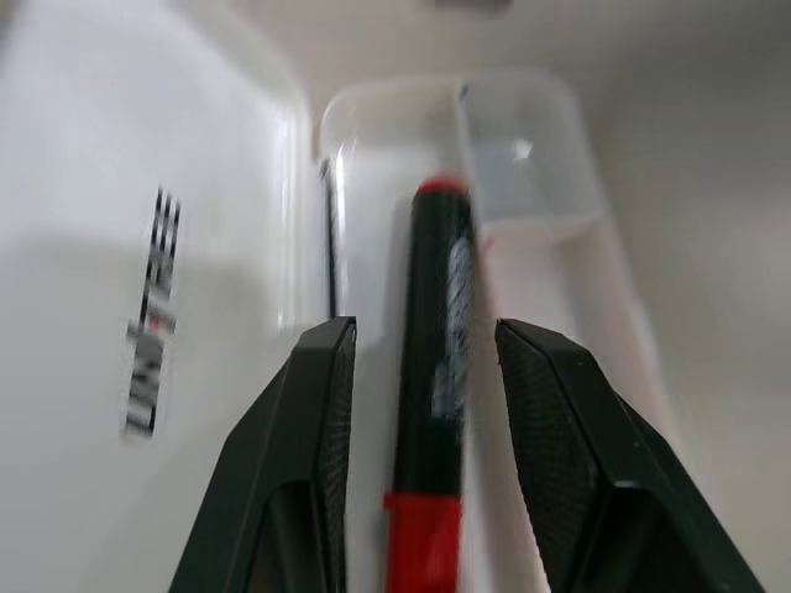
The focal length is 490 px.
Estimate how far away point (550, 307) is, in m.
0.14
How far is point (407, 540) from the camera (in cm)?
11.5
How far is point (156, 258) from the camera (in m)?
0.11
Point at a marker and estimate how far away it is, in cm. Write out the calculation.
Location: (435, 372)
Edges: (401, 384), (464, 388)
Apparent span = sqrt((464 - 401)^2 + (388 - 384)^2) = 63 px
True span: about 1.6 cm
Distance = focal length * true span / apparent span = 490 * 1.6 / 63 = 12.4 cm
